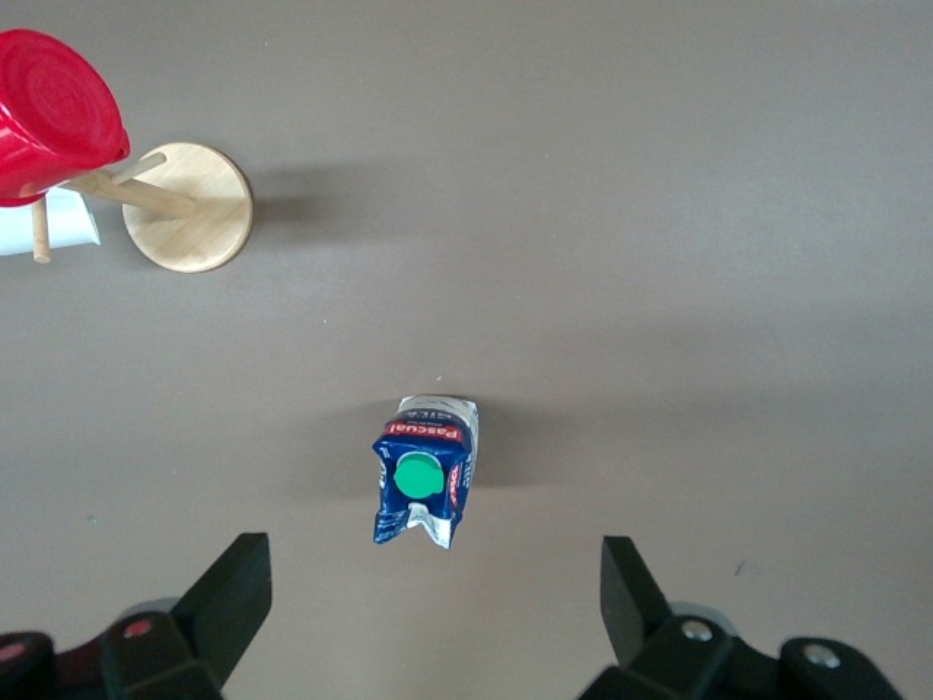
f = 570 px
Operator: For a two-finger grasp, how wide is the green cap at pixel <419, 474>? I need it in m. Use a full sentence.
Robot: The green cap at pixel <419, 474> has a width of 0.035 meters.
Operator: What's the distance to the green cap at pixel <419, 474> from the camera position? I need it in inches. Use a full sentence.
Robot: The green cap at pixel <419, 474> is at a depth of 15.5 inches.
